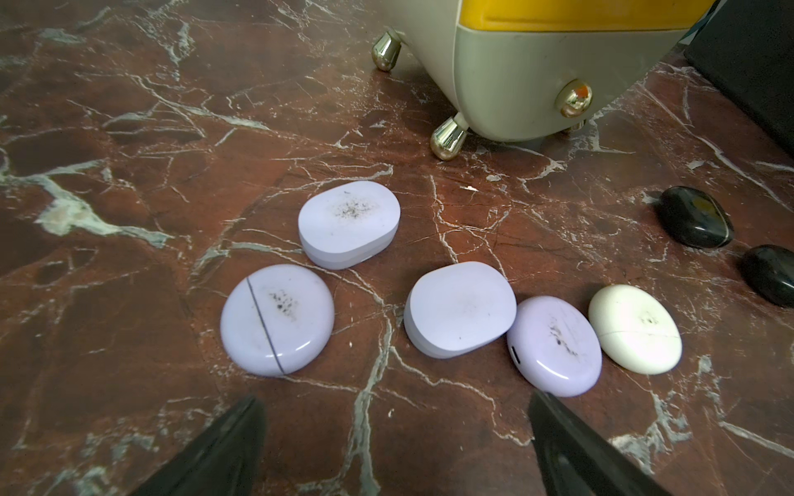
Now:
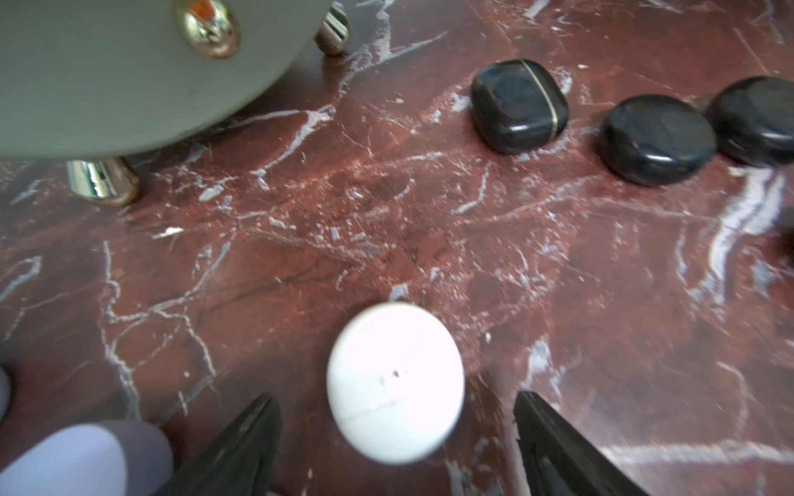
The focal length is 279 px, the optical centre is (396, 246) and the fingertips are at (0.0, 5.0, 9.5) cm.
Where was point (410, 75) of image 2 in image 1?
[613, 167]
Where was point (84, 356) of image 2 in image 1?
[427, 234]
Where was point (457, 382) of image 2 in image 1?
[678, 344]
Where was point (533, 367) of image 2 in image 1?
[701, 367]
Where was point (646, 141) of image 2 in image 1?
[783, 272]
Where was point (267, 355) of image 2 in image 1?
[538, 284]
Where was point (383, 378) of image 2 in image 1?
[643, 320]
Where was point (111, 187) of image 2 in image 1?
[453, 147]
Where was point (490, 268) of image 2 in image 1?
[672, 301]
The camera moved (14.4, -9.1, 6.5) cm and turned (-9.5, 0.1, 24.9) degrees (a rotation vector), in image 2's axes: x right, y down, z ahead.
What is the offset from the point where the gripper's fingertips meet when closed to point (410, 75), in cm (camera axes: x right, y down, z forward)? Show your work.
Same point in image 1: (613, 167)
Lens distortion: small
Corrected for the turn = (613, 167) rotated by (9.5, -0.1, -24.9) degrees = (564, 21)
Disparity in x = 564 - 410 = 154 px
Pixels from centre = 564 - 396 = 168 px
Depth = (focal length * move right - pixels from centre * move ahead) / disparity = (279 * 14.4 - 168 * 6.5) / 154 = (4017.6 - 1092) / 154 = 2925.6 / 154 = 19.0 cm
Right of the camera ~ 0.9 cm
Down from the camera ~ -11.0 cm
From the fingertips = (right, down, depth) - fingertips = (0.9, -11.0, 19.0) - (0.0, 5.0, 9.5) = (0.9, -16.0, 9.5) cm
Would the fingertips close on that exact spot? no
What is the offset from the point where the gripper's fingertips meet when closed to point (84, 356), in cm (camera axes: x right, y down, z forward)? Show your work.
Same point in image 1: (427, 234)
Lens distortion: small
Corrected for the turn = (427, 234) rotated by (9.5, -0.1, -24.9) degrees = (409, 176)
Disparity in x = 409 - 84 = 325 px
Pixels from centre = 409 - 396 = 13 px
Depth = (focal length * move right - pixels from centre * move ahead) / disparity = (279 * 14.4 - 13 * 6.5) / 325 = (4017.6 - 84.5) / 325 = 3933.1 / 325 = 12.1 cm
Right of the camera ~ -13.6 cm
Down from the camera ~ 4.5 cm
From the fingertips = (right, down, depth) - fingertips = (-13.6, 4.5, 12.1) - (0.0, 5.0, 9.5) = (-13.6, -0.5, 2.6) cm
Would the fingertips close on that exact spot? no
